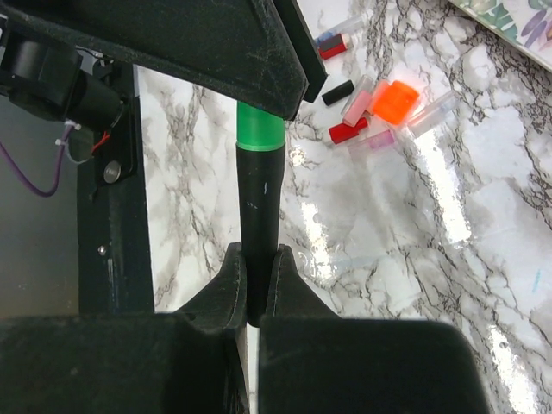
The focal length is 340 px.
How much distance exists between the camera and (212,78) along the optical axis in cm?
9.3

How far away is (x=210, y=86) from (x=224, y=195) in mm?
268

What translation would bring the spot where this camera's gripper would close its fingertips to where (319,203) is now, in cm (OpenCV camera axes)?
(4.4, -2.5, 16.2)

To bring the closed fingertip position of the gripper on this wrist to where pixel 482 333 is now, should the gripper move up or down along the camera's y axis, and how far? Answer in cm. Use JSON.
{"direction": "down", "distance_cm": 6.9}

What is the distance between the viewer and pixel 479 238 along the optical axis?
0.25m

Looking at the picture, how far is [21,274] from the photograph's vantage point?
0.49 m

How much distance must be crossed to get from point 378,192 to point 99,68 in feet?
1.45

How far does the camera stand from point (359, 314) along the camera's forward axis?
278mm

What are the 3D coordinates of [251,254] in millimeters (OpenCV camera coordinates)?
(-10, 17, 125)

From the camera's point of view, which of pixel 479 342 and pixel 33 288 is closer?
pixel 479 342

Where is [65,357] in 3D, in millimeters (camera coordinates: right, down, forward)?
(-20, 14, 32)

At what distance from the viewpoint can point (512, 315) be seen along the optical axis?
233 millimetres

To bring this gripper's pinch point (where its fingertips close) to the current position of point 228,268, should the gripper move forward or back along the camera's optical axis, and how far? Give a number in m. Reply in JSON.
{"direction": "back", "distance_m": 0.037}

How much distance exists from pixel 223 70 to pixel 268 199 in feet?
0.14

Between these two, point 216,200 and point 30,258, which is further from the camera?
point 30,258

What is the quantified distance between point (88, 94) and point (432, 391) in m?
0.47

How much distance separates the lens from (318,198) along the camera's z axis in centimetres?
31.2

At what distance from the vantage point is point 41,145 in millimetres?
528

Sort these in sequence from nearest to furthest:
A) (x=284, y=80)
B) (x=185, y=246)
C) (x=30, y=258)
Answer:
(x=284, y=80), (x=185, y=246), (x=30, y=258)

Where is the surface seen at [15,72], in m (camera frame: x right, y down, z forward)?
(-0.252, -0.131, 0.321)

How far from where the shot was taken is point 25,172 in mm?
534

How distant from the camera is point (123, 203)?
0.42 meters

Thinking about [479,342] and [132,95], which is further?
[132,95]

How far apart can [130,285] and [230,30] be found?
370mm

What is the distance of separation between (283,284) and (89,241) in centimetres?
41.8

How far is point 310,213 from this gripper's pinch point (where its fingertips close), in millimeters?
168

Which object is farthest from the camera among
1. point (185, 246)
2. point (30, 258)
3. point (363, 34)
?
point (30, 258)
